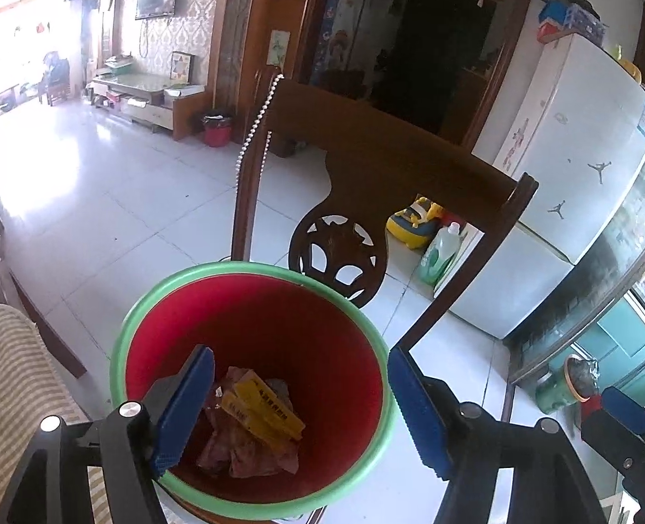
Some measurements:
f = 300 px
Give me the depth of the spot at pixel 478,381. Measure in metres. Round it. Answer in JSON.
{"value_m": 1.2}
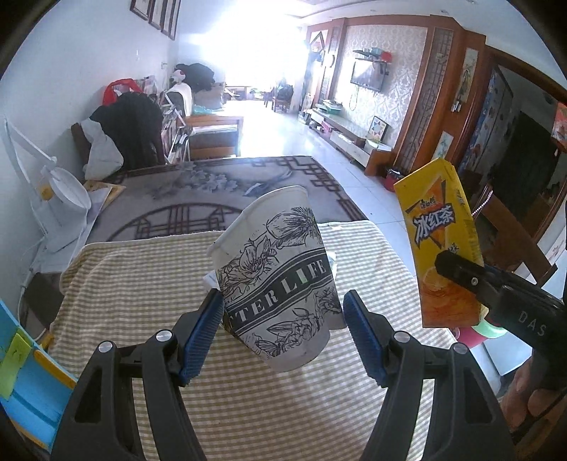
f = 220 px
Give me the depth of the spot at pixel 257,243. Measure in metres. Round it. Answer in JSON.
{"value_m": 0.1}
